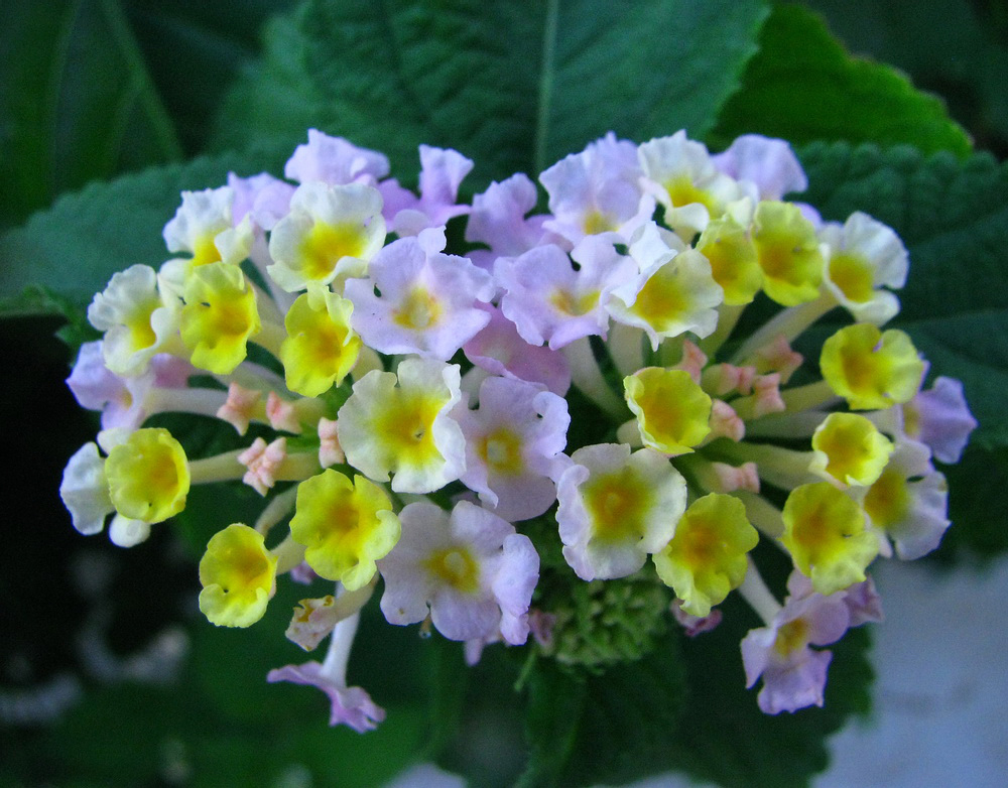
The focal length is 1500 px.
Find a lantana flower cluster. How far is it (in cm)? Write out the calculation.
Position in the image: (526, 405)
Opposite edges: (75, 384), (971, 426)
Size in the image = √((971 − 75)² + (426 − 384)²) = 897 px
Physical size ≈ 5.0 cm
Depth = focal length × physical size ÷ size in the image = 1500 × 5.0 ÷ 897 = 8.4 cm
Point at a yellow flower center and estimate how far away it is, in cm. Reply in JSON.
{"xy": [411, 425], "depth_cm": 7.9}
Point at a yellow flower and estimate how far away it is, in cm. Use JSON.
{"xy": [405, 426], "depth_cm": 7.9}
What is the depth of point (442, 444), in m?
0.075
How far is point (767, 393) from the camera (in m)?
0.085
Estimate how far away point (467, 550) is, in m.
0.080
